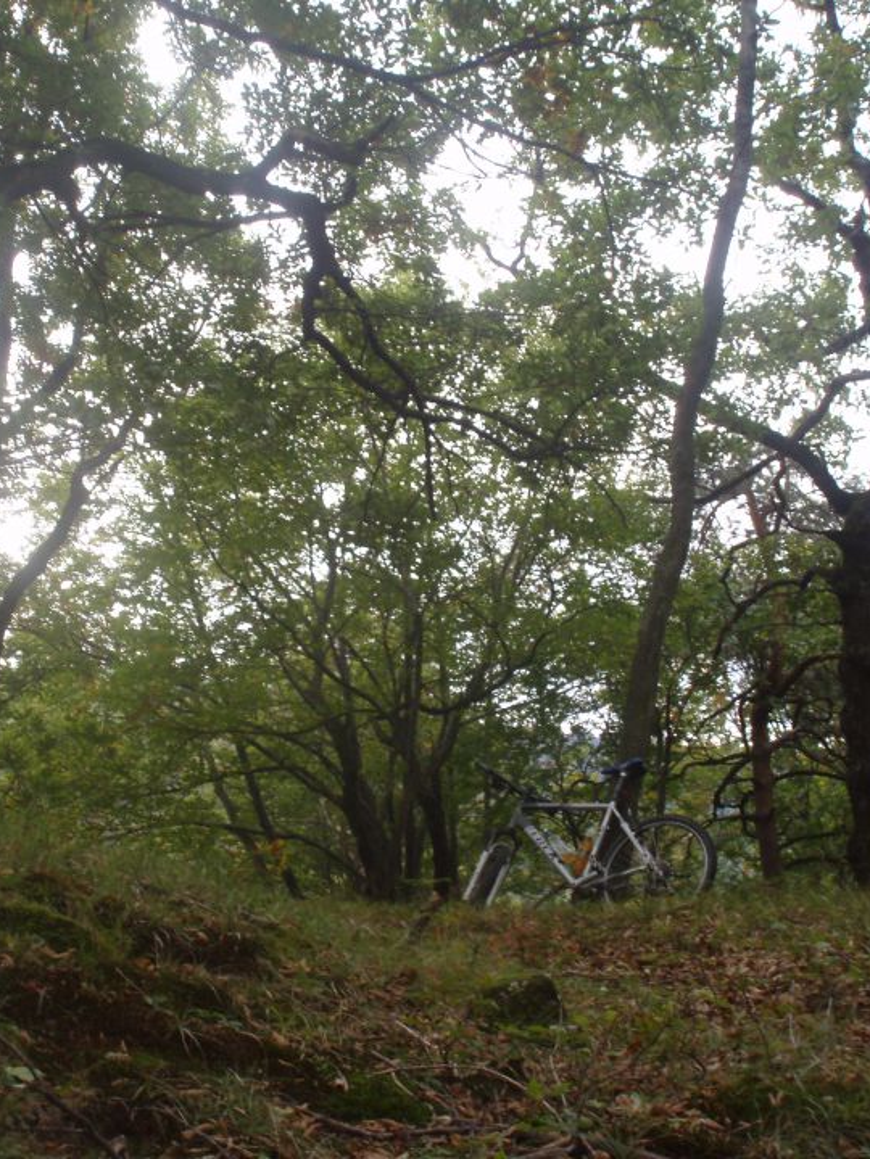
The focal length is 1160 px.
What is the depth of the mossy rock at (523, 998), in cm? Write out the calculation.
Opposite edges: (470, 1006), (562, 1003)
Actual span ~ 38.1 cm
Span in pixels = sqrt((562 - 470)**2 + (1006 - 1003)**2) = 92 px
Distance from the camera = focal length * actual span / span in pixels = 1160 * 38.1 / 92 = 480.4 cm
